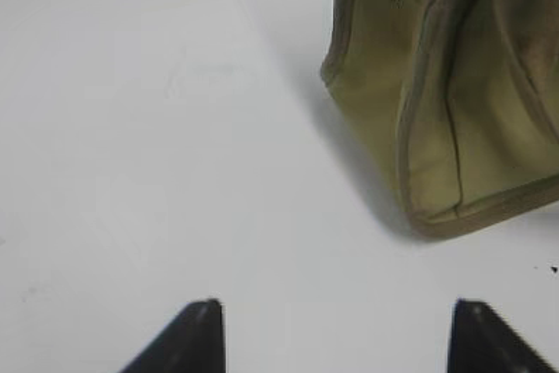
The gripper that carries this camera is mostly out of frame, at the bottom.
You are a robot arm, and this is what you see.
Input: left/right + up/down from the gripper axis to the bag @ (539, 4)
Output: Go 8.6 cm right and 3.5 cm up.
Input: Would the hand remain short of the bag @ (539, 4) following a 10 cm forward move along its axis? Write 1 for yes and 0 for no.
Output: 1
